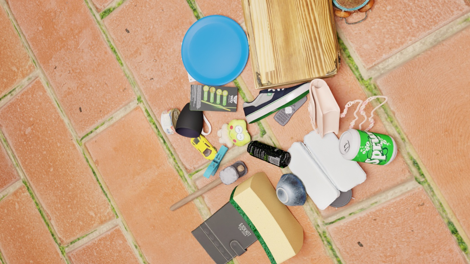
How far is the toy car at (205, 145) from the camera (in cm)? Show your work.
Edges: (191, 137), (212, 159)
Real span parallel to the image plane ≈ 10.3 cm
Span in pixels = √((212 - 191)² + (159 - 137)²) = 30 px
Focal length ≈ 340 px
Distance = focal length · real span / span in pixels = 340 · 10.3 / 30 = 116.7 cm
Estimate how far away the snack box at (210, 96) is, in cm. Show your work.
Edges: (190, 97), (237, 100)
Real span parallel to the image plane ≈ 15.1 cm
Span in pixels = √((237 - 190)² + (100 - 97)²) = 47 px
Distance = focal length · real span / span in pixels = 340 · 15.1 / 47 = 109.2 cm
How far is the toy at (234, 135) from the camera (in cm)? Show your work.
Edges: (217, 135), (250, 135)
Real span parallel to the image plane ≈ 10.6 cm
Span in pixels = 250 - 217 = 33 px
Distance = focal length · real span / span in pixels = 340 · 10.6 / 33 = 109.2 cm
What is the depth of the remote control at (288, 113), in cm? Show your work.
Edges: (278, 123), (305, 96)
Real span parallel to the image plane ≈ 12.0 cm
Span in pixels = √((305 - 278)² + (123 - 96)²) = 38 px
Distance = focal length · real span / span in pixels = 340 · 12.0 / 38 = 107.4 cm
